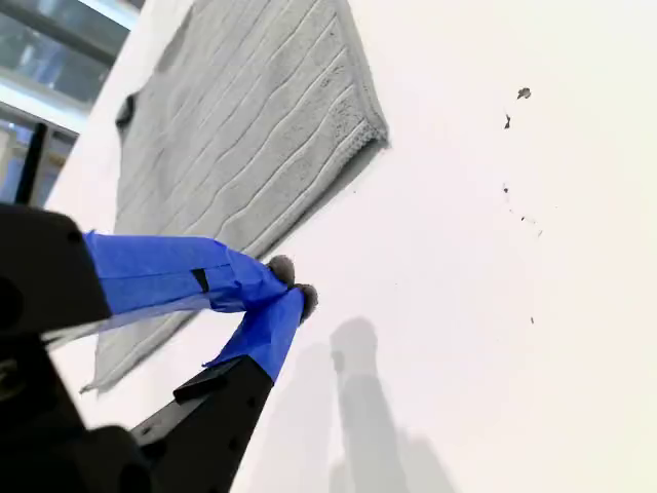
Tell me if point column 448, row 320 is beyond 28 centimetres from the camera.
no
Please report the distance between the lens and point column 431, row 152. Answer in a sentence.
I'd say 14.6 centimetres.
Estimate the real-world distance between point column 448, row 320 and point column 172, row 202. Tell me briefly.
Roughly 22.2 centimetres in a straight line.
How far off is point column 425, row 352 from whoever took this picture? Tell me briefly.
Somewhere near 12.8 centimetres.
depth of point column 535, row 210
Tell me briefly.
11.6 centimetres or so.
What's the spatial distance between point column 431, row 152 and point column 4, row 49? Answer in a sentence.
I'd say 264.2 centimetres.
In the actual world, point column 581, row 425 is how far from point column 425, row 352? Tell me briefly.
About 4.2 centimetres apart.
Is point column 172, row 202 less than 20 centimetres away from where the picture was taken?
no
